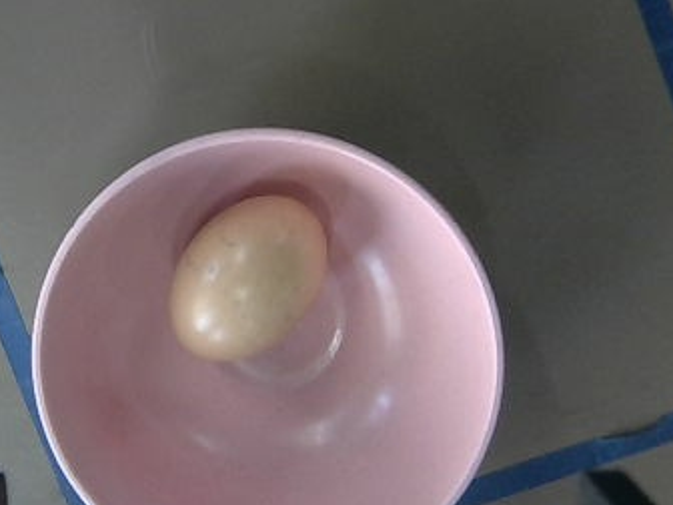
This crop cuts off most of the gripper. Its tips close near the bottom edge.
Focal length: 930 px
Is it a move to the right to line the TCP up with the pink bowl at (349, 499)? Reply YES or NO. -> YES
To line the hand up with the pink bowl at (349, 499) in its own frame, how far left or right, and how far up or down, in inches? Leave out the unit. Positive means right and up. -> (1.2, -2.4)
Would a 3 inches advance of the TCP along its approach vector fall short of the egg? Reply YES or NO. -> YES
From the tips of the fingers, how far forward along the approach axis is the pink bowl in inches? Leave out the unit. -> 4.8
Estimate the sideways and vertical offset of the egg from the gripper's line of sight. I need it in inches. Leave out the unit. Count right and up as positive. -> (-0.1, 0.4)
